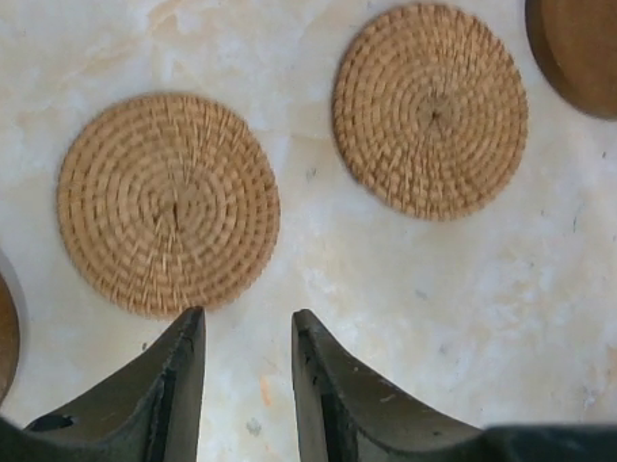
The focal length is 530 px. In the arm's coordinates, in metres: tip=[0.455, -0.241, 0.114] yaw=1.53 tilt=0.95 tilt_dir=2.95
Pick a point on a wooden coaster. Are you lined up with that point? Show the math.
Wooden coaster: at (171, 210)
Spot straight below the gripper: (212, 310)
Error right in the image ≈ -0.019 m
Error up in the image ≈ 0.043 m
Image right, in the arm's axes = (cos(yaw), sin(yaw)) = (cos(1.53), sin(1.53)) = (0.041, 0.999)
Image up, in the arm's axes = (-sin(yaw), cos(yaw)) = (-0.999, 0.041)
Move = error right · image right + error up · image up = -0.019 · (0.041, 0.999) + 0.043 · (-0.999, 0.041) = (-0.044, -0.017) m
Goal = tip + move = (0.455, -0.241) + (-0.044, -0.017) = (0.411, -0.258) m
Distance to move = √((-0.044)² + (-0.017)²) = 0.047 m
Lined up (within 0.02 m)? 0.047 ≥ 0.02, so no
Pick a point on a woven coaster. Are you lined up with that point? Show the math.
Woven coaster: at (430, 106)
Spot straight below the gripper: (212, 310)
Error right in the image ≈ 0.107 m
Error up in the image ≈ 0.098 m
Image right, in the arm's axes = (cos(yaw), sin(yaw)) = (cos(1.53), sin(1.53)) = (0.041, 0.999)
Image up, in the arm's axes = (-sin(yaw), cos(yaw)) = (-0.999, 0.041)
Move = error right · image right + error up · image up = 0.107 · (0.041, 0.999) + 0.098 · (-0.999, 0.041) = (-0.094, 0.111) m
Goal = tip + move = (0.455, -0.241) + (-0.094, 0.111) = (0.361, -0.130) m
Distance to move = √((-0.094)² + 0.111²) = 0.145 m
Lined up (within 0.02 m)? 0.145 ≥ 0.02, so no
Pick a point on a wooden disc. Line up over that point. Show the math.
Wooden disc: at (598, 3)
Spot straight below the gripper: (212, 310)
Error right in the image ≈ 0.206 m
Error up in the image ≈ 0.160 m
Image right, in the arm's axes = (cos(yaw), sin(yaw)) = (cos(1.53), sin(1.53)) = (0.041, 0.999)
Image up, in the arm's axes = (-sin(yaw), cos(yaw)) = (-0.999, 0.041)
Move = error right · image right + error up · image up = 0.206 · (0.041, 0.999) + 0.160 · (-0.999, 0.041) = (-0.151, 0.212) m
Goal = tip + move = (0.455, -0.241) + (-0.151, 0.212) = (0.304, -0.029) m
Distance to move = √((-0.151)² + 0.212²) = 0.260 m
Lined up before the move (within 0.02 m)? 0.260 ≥ 0.02, so no
